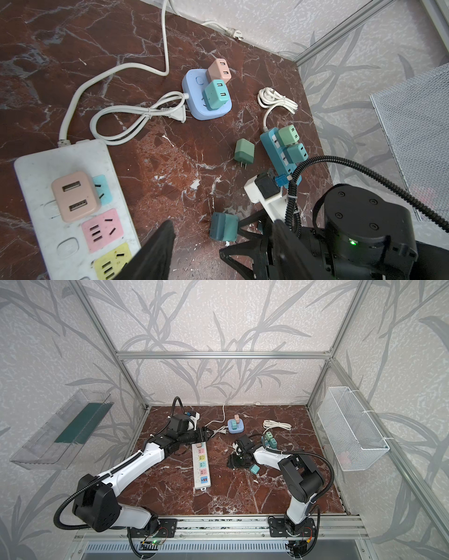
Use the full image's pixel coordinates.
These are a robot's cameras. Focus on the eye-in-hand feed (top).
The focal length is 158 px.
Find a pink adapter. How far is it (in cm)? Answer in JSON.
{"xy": [75, 196], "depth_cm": 14.9}
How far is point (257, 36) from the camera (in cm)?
55.0
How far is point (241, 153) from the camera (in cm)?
34.7
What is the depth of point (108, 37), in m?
0.274
